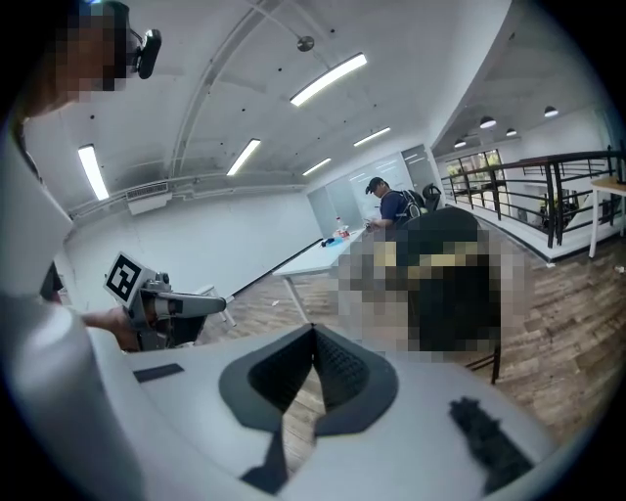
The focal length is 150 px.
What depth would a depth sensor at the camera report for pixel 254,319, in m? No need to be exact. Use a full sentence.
The image puts pixel 254,319 at a depth of 2.1 meters.
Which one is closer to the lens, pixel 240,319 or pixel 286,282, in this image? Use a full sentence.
Of pixel 240,319 and pixel 286,282, the shallower in depth is pixel 286,282.
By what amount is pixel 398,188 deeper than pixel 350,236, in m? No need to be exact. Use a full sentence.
Pixel 398,188 sits deeper in the scene than pixel 350,236, by 3.2 meters.
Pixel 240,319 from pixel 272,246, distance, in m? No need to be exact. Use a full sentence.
Pixel 272,246 lies at a distance from pixel 240,319 of about 2.8 meters.
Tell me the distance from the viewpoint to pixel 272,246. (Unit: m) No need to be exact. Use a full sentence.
The range from the camera to pixel 272,246 is 4.7 meters.
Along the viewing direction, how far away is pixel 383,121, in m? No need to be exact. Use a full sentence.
The image puts pixel 383,121 at a depth of 3.8 meters.
